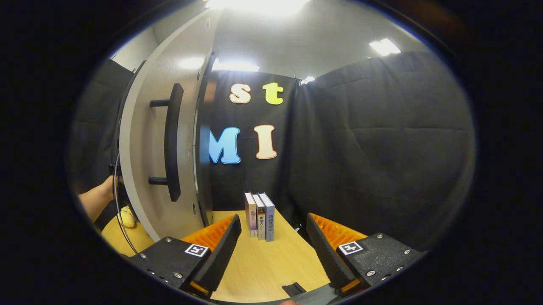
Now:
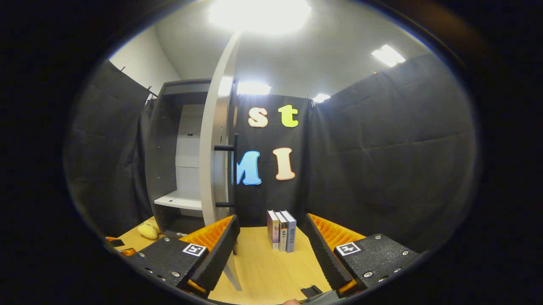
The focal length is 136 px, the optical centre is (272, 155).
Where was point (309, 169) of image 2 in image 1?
[292, 148]
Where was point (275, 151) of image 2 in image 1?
[256, 129]
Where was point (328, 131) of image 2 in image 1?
[314, 109]
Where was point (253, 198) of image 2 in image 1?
[231, 179]
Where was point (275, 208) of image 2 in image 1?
[253, 189]
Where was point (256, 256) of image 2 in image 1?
hidden
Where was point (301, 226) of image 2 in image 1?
[282, 211]
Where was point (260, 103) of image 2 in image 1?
[244, 80]
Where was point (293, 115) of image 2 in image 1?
[278, 93]
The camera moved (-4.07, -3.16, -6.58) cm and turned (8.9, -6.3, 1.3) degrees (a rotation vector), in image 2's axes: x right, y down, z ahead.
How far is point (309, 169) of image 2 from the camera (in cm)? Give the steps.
Match in image 1: (292, 148)
Lens distortion: small
Without the rotation = (292, 148) rotated by (-8.9, 6.3, -1.3) degrees = (308, 169)
Disparity in x = 308 − 309 = -1 px, too small to triangulate
Estimated depth ≈ 112.9 cm
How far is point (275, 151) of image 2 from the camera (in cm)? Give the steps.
Match in image 1: (256, 129)
Lens distortion: small
Without the rotation = (256, 129) rotated by (-8.9, 6.3, -1.3) degrees = (271, 151)
Disparity in x = 271 − 275 = -4 px, too small to triangulate
Estimated depth ≈ 115.3 cm
